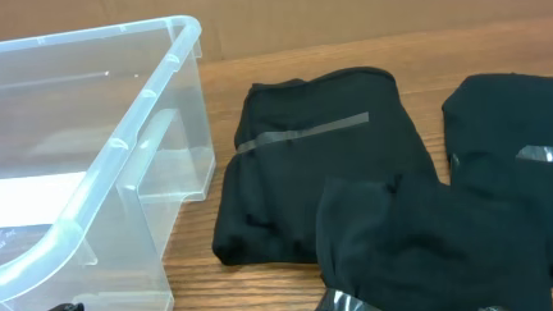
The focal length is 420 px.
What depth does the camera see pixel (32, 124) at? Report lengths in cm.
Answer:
The camera is 43.4 cm from pixel (32, 124).
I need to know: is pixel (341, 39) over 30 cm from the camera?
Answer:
yes
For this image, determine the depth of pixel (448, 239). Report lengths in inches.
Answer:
About 9.7 in.
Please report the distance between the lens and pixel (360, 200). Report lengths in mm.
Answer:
I'd estimate 274 mm.
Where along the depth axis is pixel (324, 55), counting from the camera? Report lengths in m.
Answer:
Around 0.584 m.
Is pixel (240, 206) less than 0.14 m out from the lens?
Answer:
no
